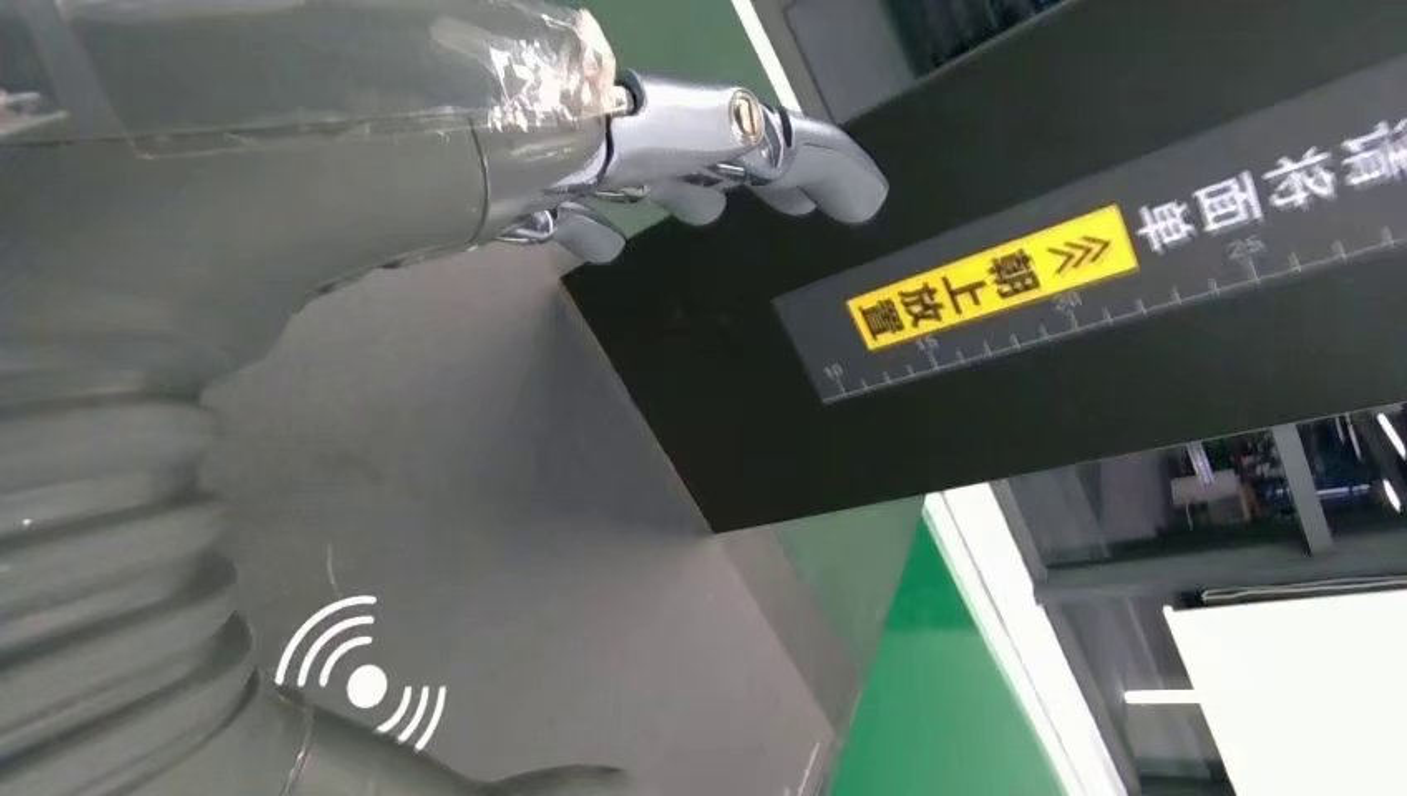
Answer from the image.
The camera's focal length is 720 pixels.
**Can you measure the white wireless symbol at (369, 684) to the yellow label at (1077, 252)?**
I get 25.8 cm.

